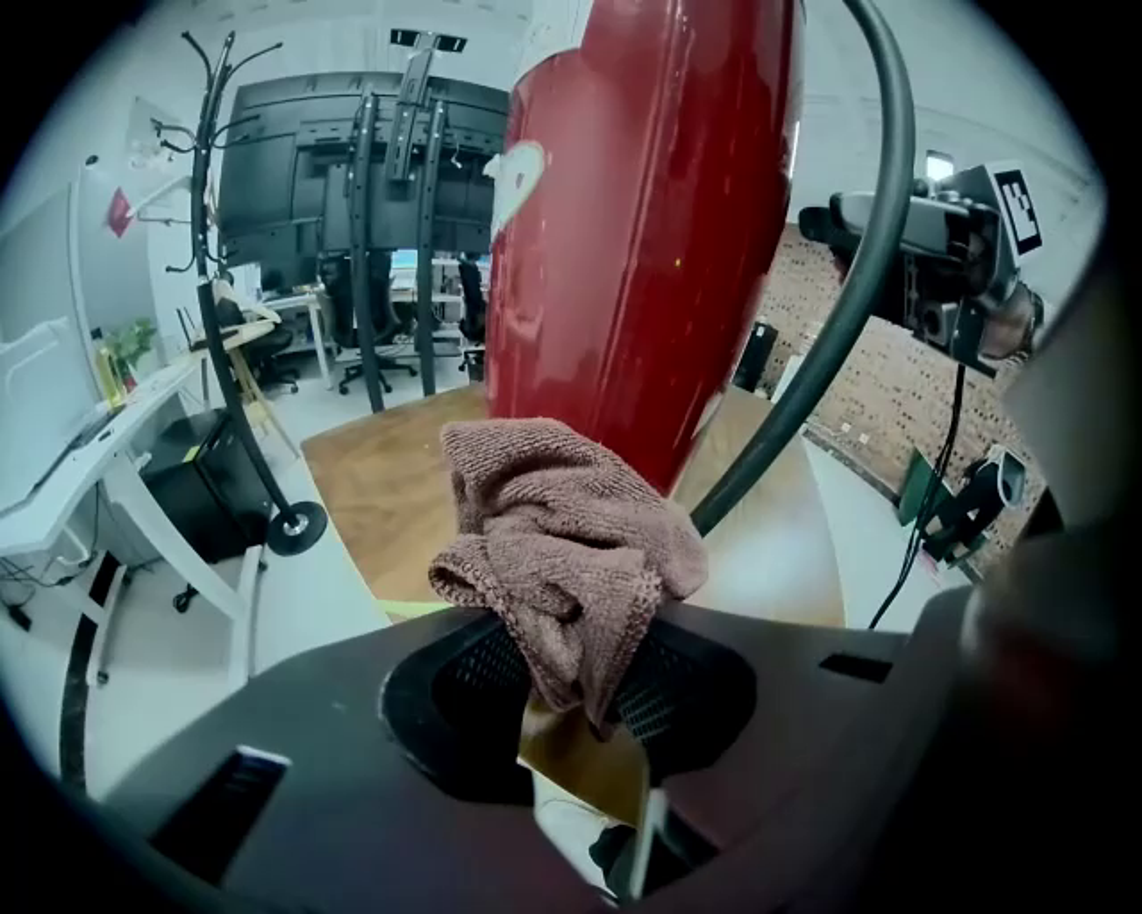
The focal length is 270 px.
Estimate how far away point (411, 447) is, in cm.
29.1
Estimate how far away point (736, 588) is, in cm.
21.1
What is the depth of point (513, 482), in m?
0.094
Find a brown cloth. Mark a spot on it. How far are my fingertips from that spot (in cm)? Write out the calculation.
Where the fingertips would meet: at (580, 569), depth ≈ 11.0 cm
Brown cloth: at (557, 588), depth ≈ 7.8 cm
Ahead = object depth - fingertip depth = 7.8 - 11.0 = -3.2 cm
Right of the fingertips ≈ -0.9 cm
Down from the fingertips ≈ -0.9 cm
Distance = sqrt(ahead^2 + right^2 + down^2) = sqrt((-3.2)^2 + (-0.9)^2 + (-0.9)^2) = 3.4 cm
